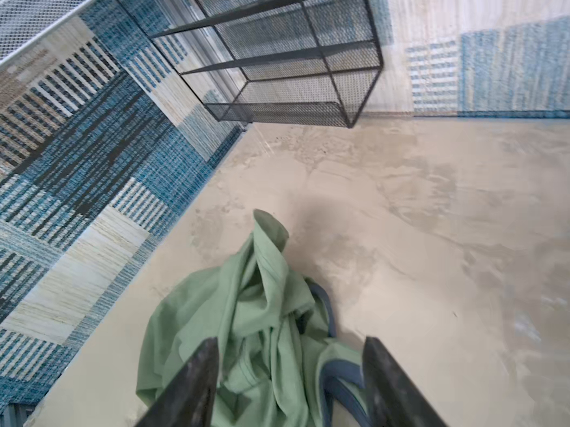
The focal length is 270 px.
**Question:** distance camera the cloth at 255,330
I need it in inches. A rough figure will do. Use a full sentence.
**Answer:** The camera sees the cloth at 255,330 at a depth of 11 inches.

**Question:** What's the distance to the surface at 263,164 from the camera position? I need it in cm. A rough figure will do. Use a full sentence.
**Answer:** Looking through the camera, the surface at 263,164 is about 56 centimetres away.

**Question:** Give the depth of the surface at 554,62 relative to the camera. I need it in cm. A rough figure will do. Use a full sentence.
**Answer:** The surface at 554,62 is at a depth of 31 centimetres.

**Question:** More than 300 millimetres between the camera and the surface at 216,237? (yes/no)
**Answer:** Yes.

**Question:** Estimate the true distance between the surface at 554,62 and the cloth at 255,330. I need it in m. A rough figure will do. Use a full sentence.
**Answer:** The real-world distance between the surface at 554,62 and the cloth at 255,330 is approximately 0.44 metres.

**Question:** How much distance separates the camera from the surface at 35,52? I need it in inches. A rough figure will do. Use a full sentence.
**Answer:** In camera coordinates, the surface at 35,52 has a depth of 17 inches.

